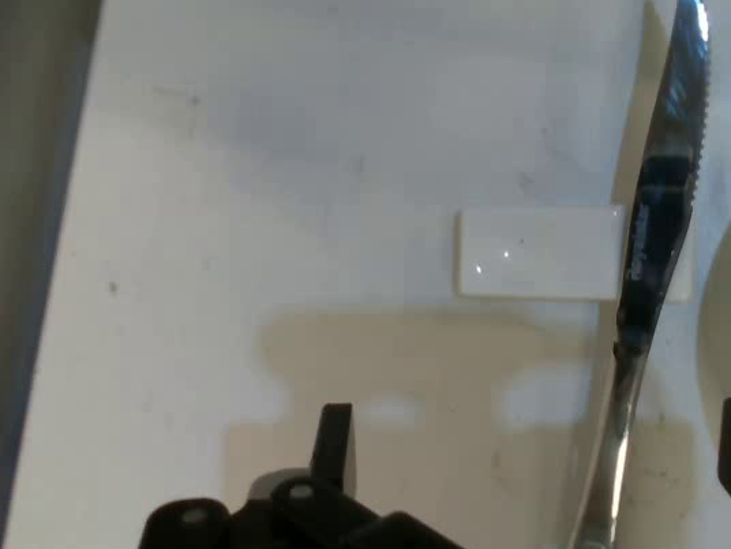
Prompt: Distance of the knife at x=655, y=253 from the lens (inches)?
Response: Looks like 10.2 inches.

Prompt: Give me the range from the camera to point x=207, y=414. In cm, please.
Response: Depth: 31.2 centimeters.

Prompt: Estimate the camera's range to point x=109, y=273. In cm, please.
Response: About 32.2 centimeters.

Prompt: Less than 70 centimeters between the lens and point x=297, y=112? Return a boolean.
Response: True

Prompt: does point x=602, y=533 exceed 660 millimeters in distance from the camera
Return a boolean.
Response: False

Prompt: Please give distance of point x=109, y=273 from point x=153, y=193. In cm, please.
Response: It's about 3.6 centimeters.

